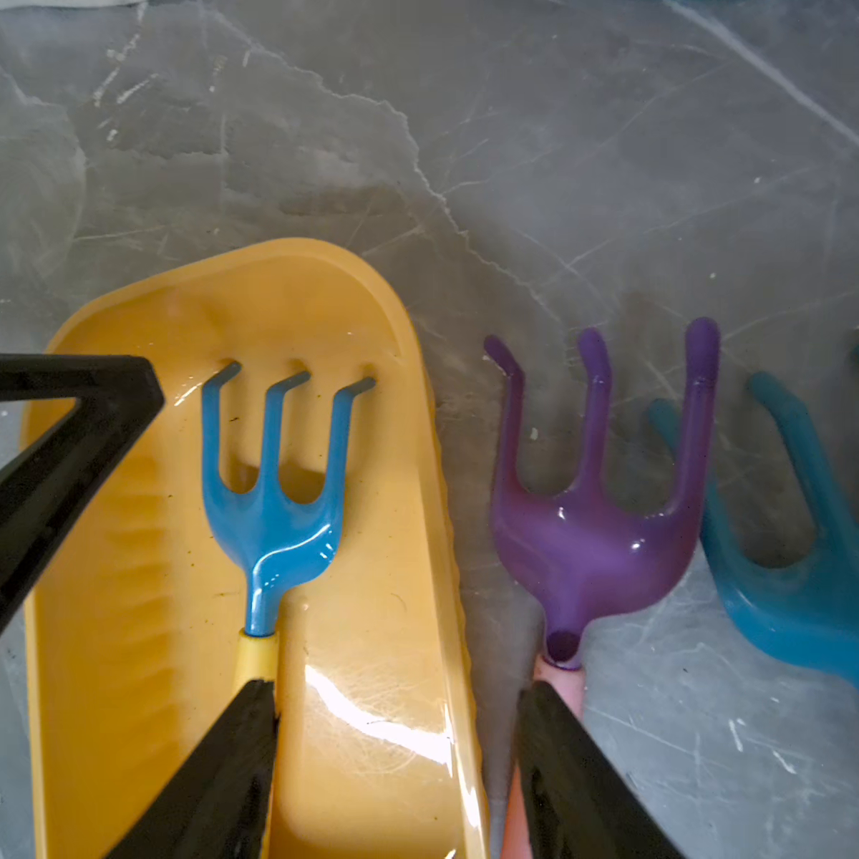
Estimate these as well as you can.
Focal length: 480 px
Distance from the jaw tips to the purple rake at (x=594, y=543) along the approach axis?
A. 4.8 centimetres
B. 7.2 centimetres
B

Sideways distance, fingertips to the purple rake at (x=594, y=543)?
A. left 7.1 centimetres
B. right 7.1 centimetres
B

